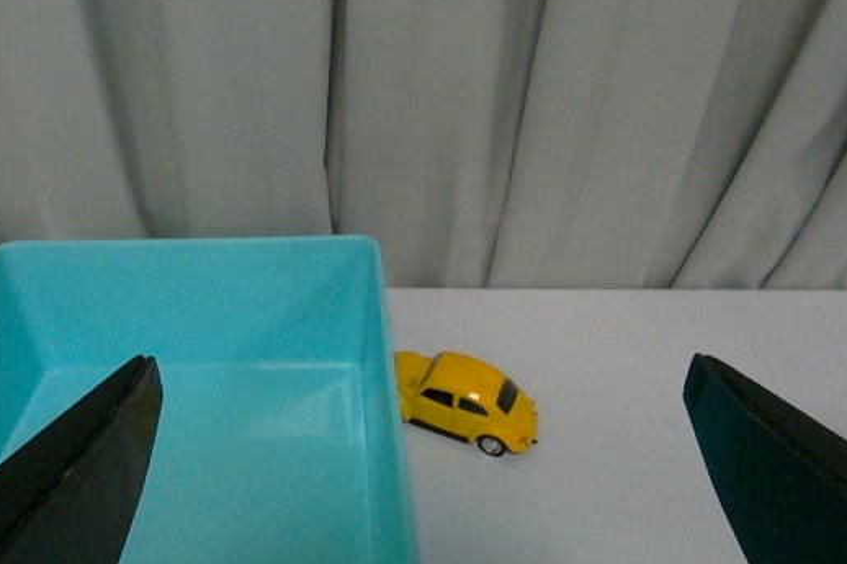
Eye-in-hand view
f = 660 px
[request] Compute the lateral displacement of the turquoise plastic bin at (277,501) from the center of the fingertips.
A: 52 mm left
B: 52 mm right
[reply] A
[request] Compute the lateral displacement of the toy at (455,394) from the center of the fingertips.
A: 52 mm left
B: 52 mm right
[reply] B
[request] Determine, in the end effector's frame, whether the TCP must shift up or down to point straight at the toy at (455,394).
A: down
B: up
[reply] A
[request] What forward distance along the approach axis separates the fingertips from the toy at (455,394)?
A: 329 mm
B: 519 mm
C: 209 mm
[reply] C
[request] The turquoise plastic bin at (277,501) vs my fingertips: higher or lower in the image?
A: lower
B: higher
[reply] A
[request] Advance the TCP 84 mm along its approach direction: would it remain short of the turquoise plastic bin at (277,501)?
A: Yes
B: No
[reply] A
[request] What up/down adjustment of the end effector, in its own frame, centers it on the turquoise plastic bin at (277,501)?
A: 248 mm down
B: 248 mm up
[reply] A
